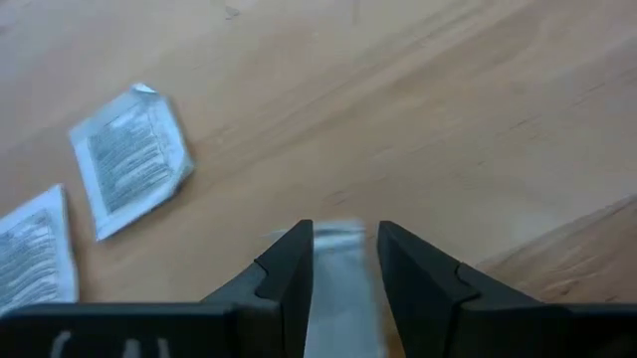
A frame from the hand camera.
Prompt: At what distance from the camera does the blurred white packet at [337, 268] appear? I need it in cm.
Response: 11.0cm from the camera.

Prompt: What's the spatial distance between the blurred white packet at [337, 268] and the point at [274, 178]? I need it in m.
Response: My estimate is 0.040m.

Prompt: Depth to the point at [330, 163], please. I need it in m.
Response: Estimated at 0.117m.

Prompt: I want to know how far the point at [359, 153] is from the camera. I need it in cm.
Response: Estimated at 11.6cm.

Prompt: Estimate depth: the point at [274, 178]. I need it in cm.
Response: Looks like 12.1cm.

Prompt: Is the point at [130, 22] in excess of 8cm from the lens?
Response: Yep

